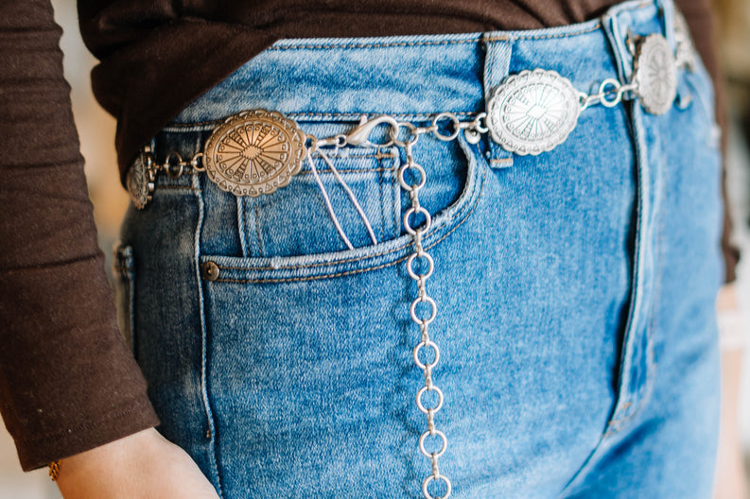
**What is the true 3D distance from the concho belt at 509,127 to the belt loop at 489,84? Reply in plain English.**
Around 0.9 inches, point to point.

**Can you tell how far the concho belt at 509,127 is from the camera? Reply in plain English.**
It's roughly 29.3 inches from the lens.

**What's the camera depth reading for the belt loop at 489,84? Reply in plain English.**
It's roughly 29.5 inches from the lens.

